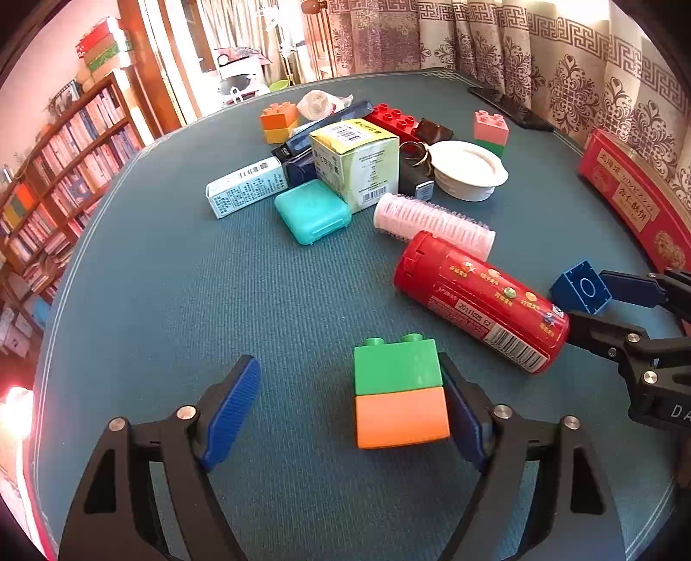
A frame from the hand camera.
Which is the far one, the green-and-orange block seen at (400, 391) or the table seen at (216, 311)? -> The table is more distant.
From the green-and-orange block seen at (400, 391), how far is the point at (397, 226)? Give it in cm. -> ~9.6 cm
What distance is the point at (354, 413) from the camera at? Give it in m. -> Roughly 0.111 m.
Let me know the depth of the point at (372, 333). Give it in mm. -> 132 mm from the camera.
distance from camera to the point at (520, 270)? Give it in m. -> Its depth is about 0.140 m.
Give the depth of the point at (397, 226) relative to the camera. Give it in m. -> Estimated at 0.149 m.
